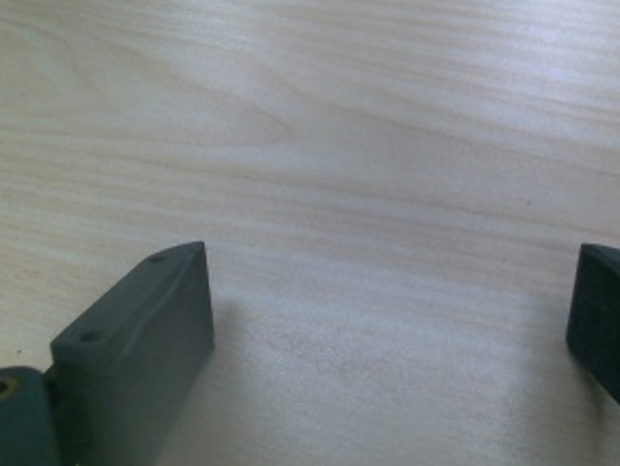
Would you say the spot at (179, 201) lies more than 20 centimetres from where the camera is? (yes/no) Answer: no
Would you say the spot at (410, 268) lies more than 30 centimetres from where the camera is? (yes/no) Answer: no
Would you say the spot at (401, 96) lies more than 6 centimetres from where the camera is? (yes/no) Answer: yes
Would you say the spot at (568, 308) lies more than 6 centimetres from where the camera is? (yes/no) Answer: yes
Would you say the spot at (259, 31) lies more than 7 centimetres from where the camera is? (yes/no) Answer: yes
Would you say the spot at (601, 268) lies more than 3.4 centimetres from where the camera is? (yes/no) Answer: yes
